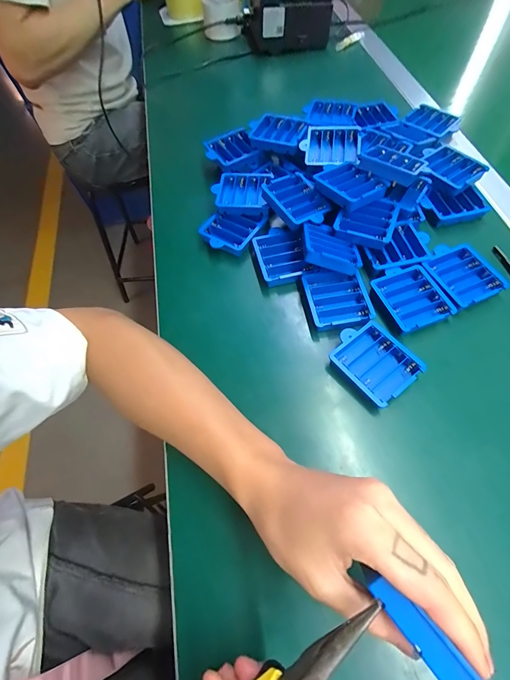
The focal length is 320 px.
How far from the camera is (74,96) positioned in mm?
650

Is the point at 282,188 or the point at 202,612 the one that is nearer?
the point at 202,612

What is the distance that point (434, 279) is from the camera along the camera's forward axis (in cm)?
35.2

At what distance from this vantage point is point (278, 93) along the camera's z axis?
63.7cm

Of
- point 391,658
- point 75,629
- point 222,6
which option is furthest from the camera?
point 222,6

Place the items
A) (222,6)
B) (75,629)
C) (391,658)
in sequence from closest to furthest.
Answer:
(391,658), (75,629), (222,6)

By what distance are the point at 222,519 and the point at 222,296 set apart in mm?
216

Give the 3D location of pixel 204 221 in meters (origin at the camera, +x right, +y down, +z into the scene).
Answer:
(-0.062, -0.145, 0.397)

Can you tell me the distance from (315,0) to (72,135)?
0.578 metres

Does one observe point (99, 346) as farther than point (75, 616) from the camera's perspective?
No

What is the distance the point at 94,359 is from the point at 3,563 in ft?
0.808

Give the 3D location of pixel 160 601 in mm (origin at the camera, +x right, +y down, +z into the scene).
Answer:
(-96, 267, 329)

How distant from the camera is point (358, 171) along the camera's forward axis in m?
0.386

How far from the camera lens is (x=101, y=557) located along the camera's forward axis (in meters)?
0.346

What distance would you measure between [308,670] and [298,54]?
2.632ft

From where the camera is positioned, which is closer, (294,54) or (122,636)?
(122,636)

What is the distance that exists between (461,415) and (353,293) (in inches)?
6.14

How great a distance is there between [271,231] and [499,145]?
919mm

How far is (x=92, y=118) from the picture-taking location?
2.406 ft

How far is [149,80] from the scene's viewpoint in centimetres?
53.1

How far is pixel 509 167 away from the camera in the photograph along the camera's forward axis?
81.6cm

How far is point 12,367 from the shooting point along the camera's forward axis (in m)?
0.227

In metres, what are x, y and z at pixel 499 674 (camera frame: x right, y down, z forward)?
(0.162, 0.222, 0.214)
